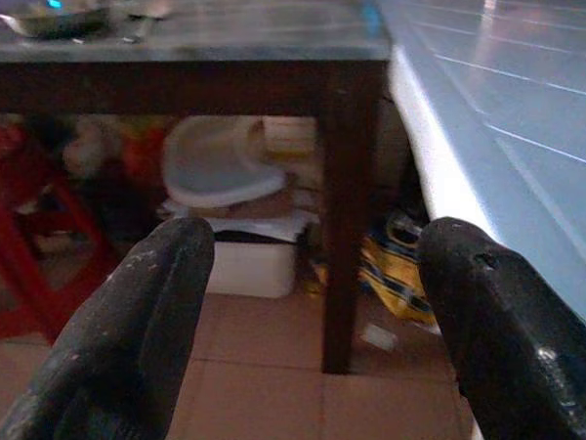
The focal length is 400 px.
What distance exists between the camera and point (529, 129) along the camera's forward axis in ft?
0.763

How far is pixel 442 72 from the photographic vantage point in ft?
1.047

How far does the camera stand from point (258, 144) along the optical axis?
3.394 feet

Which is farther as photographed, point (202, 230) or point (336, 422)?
point (336, 422)

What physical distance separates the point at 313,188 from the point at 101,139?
62.3 centimetres

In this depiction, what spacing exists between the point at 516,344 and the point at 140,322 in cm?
5.9

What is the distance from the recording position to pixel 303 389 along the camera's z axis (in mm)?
824

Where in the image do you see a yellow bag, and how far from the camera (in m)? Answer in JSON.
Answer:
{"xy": [397, 277], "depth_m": 0.859}

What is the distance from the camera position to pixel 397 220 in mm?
914

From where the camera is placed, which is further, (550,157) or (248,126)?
(248,126)

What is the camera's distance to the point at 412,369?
0.853 meters

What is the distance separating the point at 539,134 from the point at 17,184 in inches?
36.44

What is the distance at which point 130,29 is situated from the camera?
0.482 meters

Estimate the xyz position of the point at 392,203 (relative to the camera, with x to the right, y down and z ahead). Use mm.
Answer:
(238, -39, 960)

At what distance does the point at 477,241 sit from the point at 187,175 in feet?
2.995

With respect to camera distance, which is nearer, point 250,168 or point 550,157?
point 550,157

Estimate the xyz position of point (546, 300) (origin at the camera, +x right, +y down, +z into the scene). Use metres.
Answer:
(0.042, 0.013, 0.065)

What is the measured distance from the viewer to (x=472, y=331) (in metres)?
0.076
